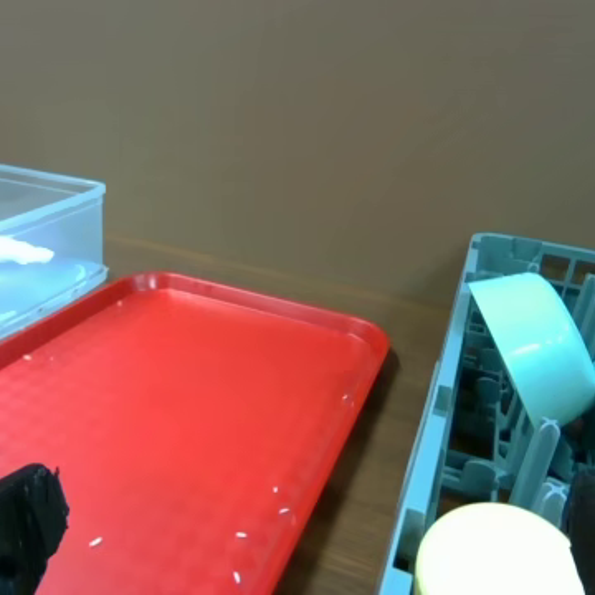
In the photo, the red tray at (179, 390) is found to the left of the gripper.
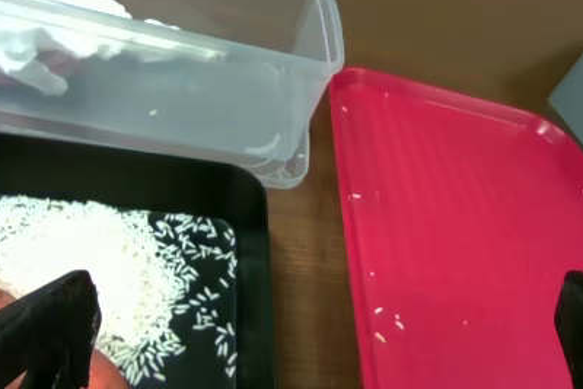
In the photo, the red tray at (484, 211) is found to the right of the gripper.
